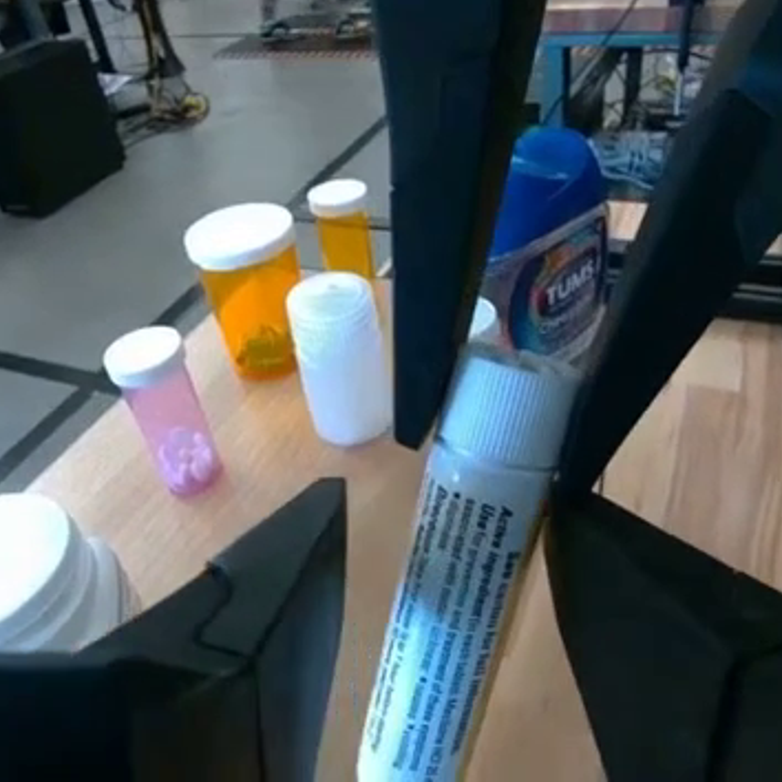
If the two objects were slid sideways until they lined up along the camera's line of sight, which would be blocked from view, the pink vial at column 162, row 407 or the slim white vial at column 453, row 564?

The pink vial.

If a background remover erased everything farther away than the nearer of the pink vial at column 162, row 407 and the slim white vial at column 453, row 564, would the pink vial at column 162, row 407 be erased?

Yes.

Pushing the pink vial at column 162, row 407 away from the slim white vial at column 453, row 564: right or left, camera view?

Left.

Suppose the pink vial at column 162, row 407 got nudged directly away from the slim white vial at column 453, row 564. Would it move to the left or right in the image?

Left.

